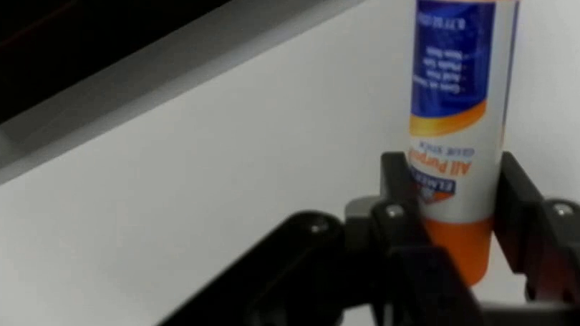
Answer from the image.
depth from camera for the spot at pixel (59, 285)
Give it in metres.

0.238 m or so.

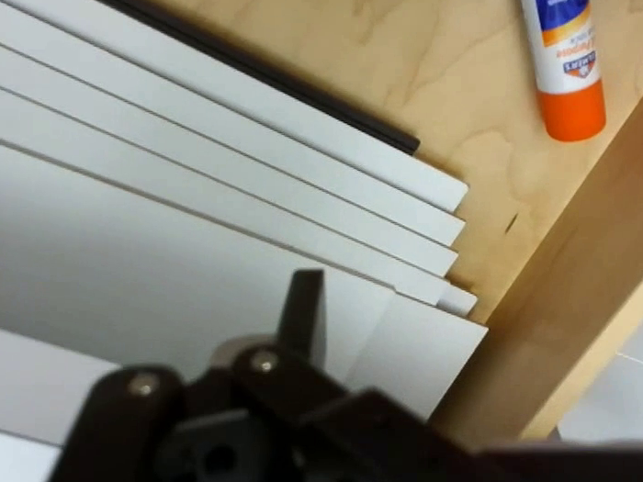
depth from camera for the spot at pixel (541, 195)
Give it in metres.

0.332 m or so.

